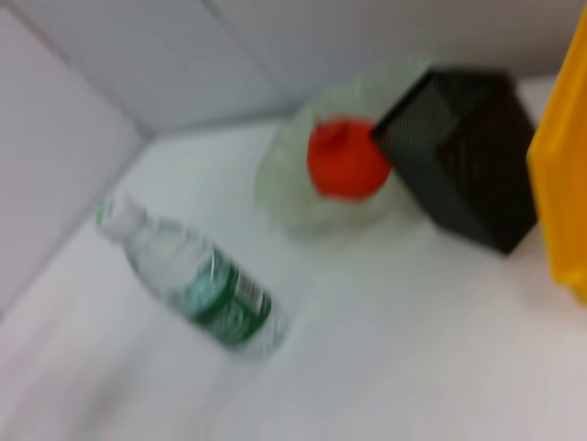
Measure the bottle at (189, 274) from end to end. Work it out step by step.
True size ≈ 17.7 cm
Edges: (101, 205), (278, 344)
Apparent size = sqrt((278 - 101)^2 + (344 - 205)^2) = 225 px
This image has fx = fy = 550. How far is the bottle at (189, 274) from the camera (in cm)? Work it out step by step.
Distance from the camera = focal length * true size / apparent size = 550 * 17.7 / 225 = 43.3 cm
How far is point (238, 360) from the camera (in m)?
0.475
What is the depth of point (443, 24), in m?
0.519
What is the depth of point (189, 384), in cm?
49.3
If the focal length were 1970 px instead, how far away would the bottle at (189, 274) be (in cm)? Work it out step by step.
Distance from the camera = focal length * true size / apparent size = 1970 * 17.7 / 225 = 155.0 cm
